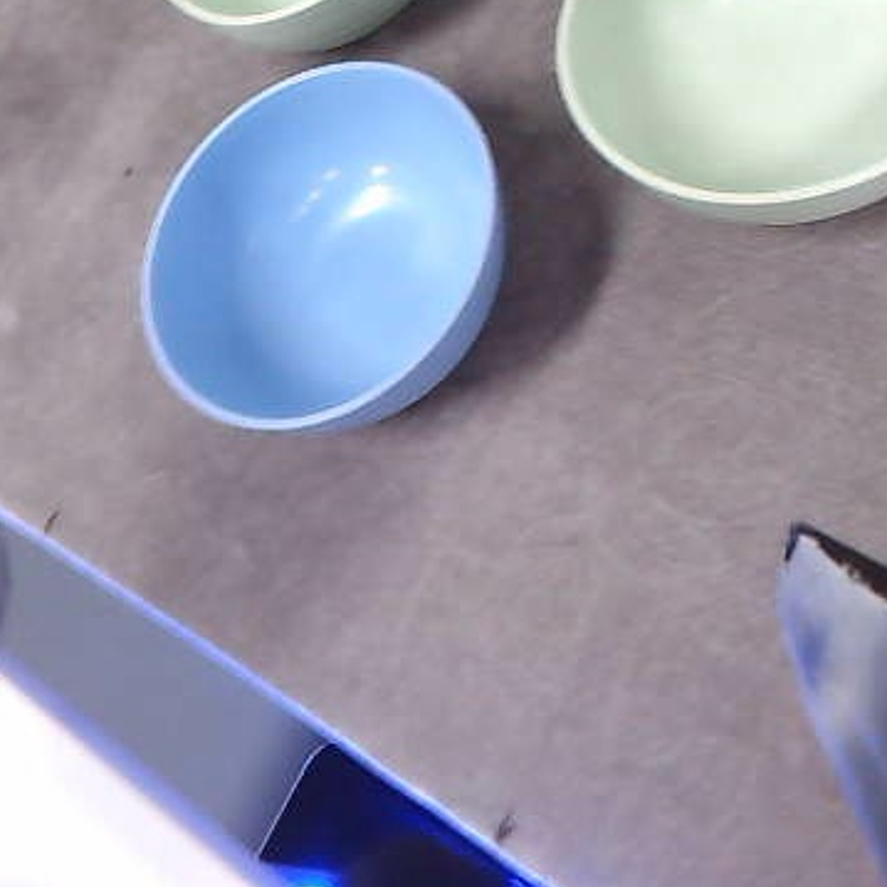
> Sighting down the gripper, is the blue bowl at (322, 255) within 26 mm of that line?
No.
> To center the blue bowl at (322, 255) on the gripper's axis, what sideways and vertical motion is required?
Move 30 mm to the left and 55 mm down.
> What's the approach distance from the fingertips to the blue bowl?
It's 302 mm.
